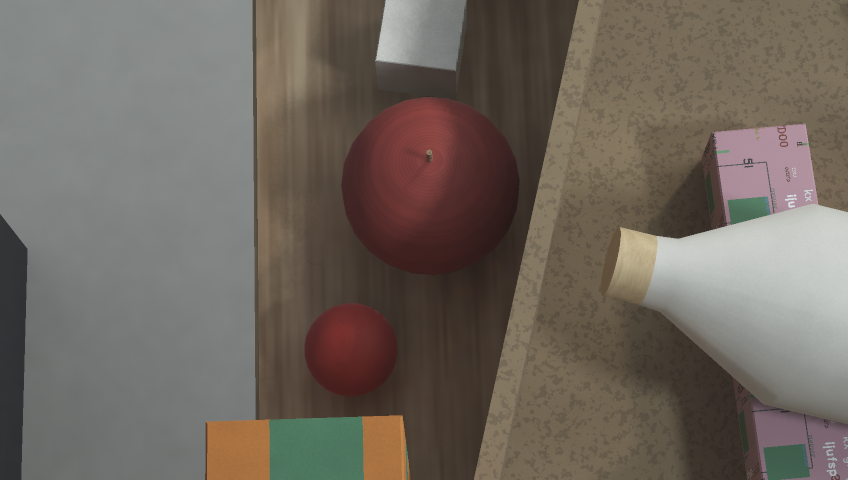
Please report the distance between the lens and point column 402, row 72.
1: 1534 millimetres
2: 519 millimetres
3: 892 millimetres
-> 3
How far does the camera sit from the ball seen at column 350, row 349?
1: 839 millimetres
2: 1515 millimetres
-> 1
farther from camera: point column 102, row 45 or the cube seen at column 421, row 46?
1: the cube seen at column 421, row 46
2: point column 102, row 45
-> 2
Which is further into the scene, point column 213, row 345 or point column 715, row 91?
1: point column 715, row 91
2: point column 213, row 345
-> 2
